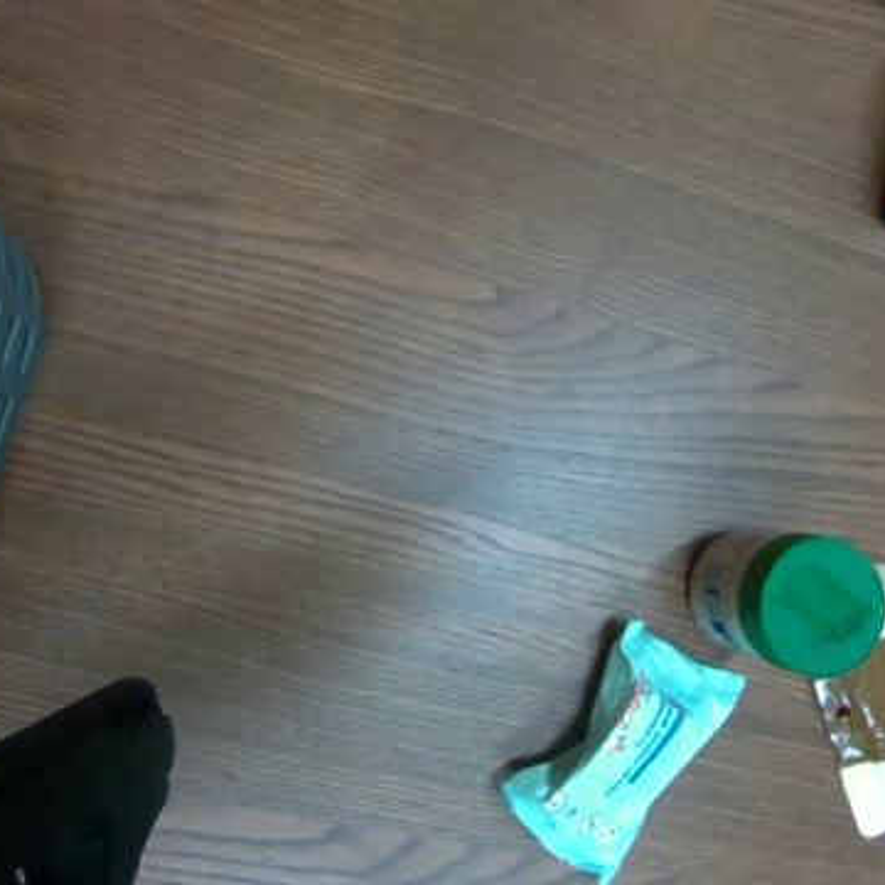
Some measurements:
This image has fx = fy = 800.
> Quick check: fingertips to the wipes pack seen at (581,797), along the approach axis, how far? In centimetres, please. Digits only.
20.1
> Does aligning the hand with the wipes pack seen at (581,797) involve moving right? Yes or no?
Yes.
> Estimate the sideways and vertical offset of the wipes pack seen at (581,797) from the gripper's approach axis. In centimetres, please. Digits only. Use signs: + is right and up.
1.1, -25.1
